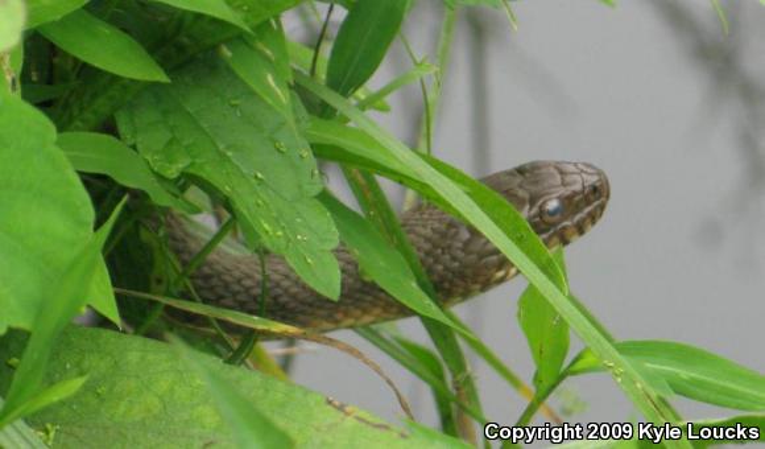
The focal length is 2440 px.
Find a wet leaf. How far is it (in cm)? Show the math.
Pixel: (242, 164)
Edges: (165, 87), (339, 291)
Span in the image = sqrt((339 - 165)**2 + (291 - 87)**2) = 268 px
Actual span ~ 7.5 cm
Distance = focal length * actual span / span in the image = 2440 * 7.5 / 268 = 68.3 cm
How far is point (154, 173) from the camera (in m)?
0.686
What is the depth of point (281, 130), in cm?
69.1
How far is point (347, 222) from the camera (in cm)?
73.6
